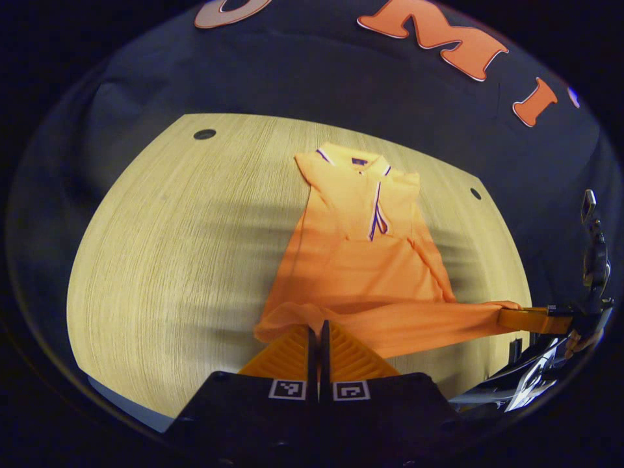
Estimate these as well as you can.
Of the point at (412, 301) and the point at (285, 197), the one farther from the camera is the point at (285, 197).
The pale wood tabletop at pixel (177, 260) is at a depth of 25.5 cm.
The orange short-sleeved polo shirt at pixel (362, 260) appears at a camera distance of 31.2 cm.
By my estimate, the point at (354, 103) is 44.9 cm from the camera.
